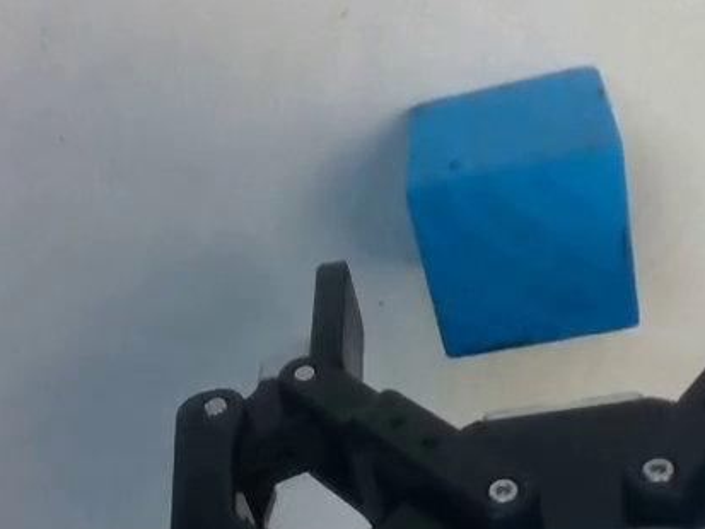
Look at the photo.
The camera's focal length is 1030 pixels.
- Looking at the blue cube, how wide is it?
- ~0.048 m
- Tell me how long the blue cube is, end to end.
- ~0.068 m
